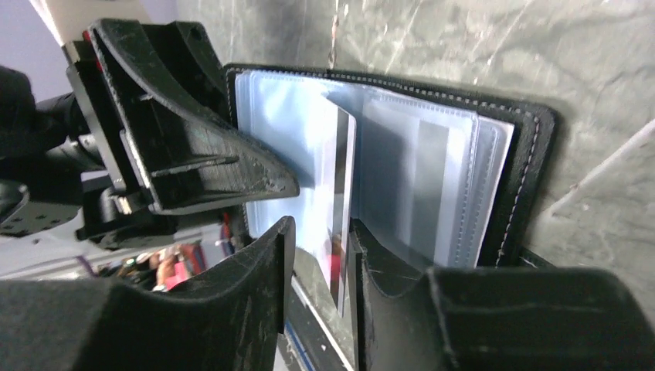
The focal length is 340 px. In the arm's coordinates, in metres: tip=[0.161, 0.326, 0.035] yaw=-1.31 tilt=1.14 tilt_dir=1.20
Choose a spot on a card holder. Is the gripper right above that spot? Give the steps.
Card holder: at (503, 114)
Spot straight below the gripper: (329, 223)
Error right in the picture ≈ 0.065 m
Error up in the picture ≈ 0.053 m
Picture right, in the arm's axes = (cos(yaw), sin(yaw)) = (cos(-1.31), sin(-1.31)) = (0.258, -0.966)
Picture up, in the arm's axes = (-sin(yaw), cos(yaw)) = (0.966, 0.258)
Move = error right × picture right + error up × picture up = 0.065 × (0.258, -0.966) + 0.053 × (0.966, 0.258) = (0.068, -0.049) m
Target = tip + move = (0.161, 0.326) + (0.068, -0.049) = (0.229, 0.277) m
Length of the move = √(0.068² + (-0.049)²) = 0.084 m
Lined up (within 0.02 m)? 0.084 ≥ 0.02, so no
